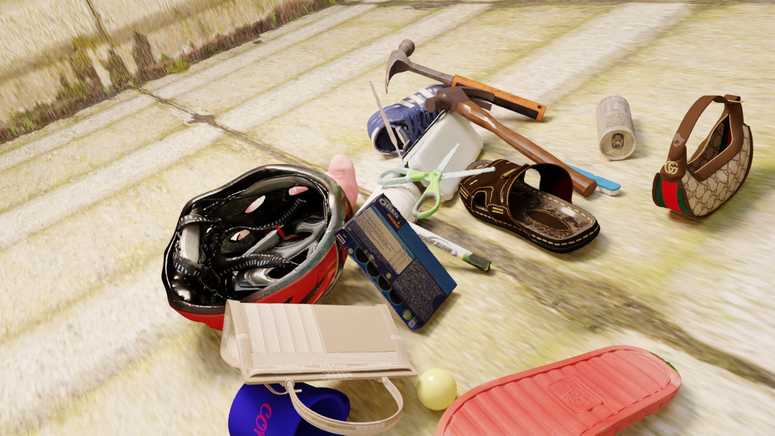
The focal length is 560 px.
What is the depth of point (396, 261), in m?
0.65
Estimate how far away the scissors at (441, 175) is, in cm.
80.1
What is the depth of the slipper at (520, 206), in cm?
77.8
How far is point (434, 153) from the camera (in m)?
0.90
